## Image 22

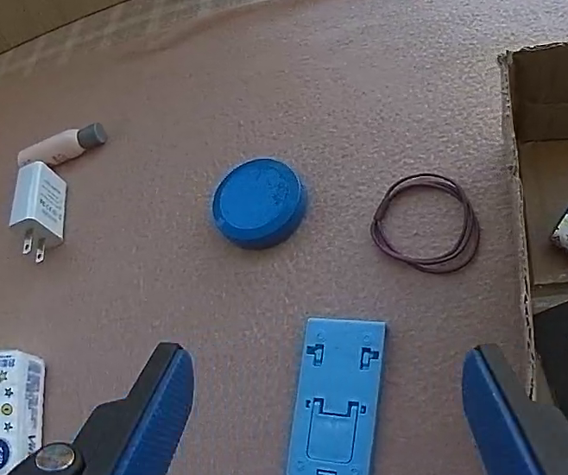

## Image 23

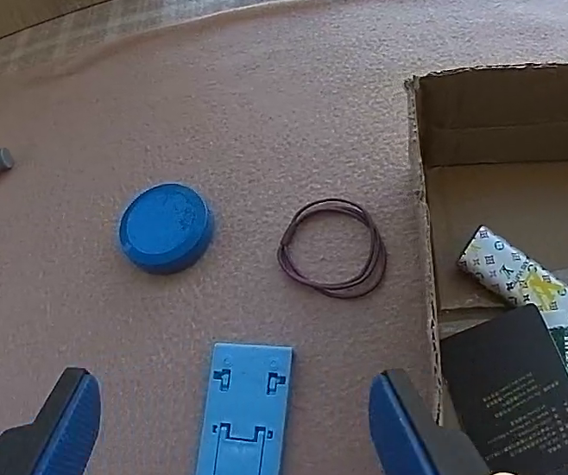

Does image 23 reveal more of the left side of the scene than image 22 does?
no
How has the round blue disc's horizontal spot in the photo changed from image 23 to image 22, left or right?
right
